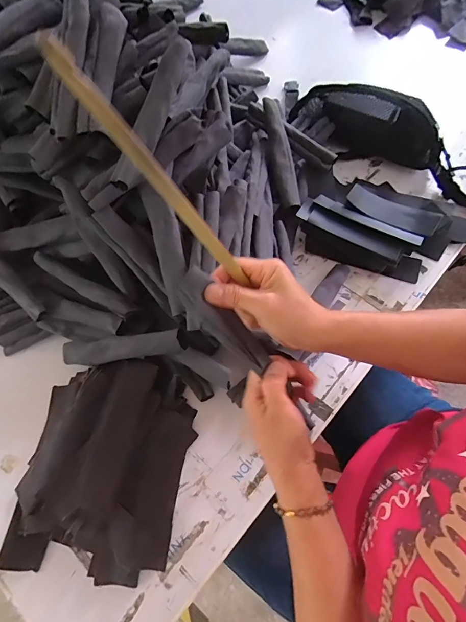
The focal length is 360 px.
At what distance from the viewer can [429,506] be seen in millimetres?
261

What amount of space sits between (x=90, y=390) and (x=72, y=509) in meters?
0.146

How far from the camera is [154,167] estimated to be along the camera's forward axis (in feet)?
0.910

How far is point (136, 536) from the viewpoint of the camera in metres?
0.438

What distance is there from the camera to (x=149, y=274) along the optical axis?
50.4cm

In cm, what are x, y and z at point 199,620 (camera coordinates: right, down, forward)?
(-9.8, 90.7, 102.2)

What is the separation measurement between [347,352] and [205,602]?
1079 mm

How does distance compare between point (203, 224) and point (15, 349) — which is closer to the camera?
point (203, 224)

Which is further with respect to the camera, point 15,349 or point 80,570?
point 15,349

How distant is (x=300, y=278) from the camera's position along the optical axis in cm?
59.9

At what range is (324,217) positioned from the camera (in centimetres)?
58.5

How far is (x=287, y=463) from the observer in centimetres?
33.7

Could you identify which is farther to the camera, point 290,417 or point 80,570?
point 80,570

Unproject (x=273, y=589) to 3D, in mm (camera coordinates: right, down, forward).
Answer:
(58, 398, 501)

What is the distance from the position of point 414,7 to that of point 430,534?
3.505ft

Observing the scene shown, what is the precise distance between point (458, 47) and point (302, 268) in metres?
0.705

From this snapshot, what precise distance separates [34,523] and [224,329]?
0.354m

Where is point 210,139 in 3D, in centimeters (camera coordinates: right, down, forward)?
(-3.1, -23.9, 50.9)

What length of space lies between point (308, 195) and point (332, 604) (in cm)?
55.0

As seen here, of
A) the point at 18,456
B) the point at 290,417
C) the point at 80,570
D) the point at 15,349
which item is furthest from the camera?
the point at 15,349

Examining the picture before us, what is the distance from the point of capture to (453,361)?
1.269 ft

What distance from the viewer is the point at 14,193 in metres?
0.557

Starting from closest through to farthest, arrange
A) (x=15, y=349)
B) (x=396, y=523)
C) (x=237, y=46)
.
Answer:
(x=396, y=523), (x=15, y=349), (x=237, y=46)
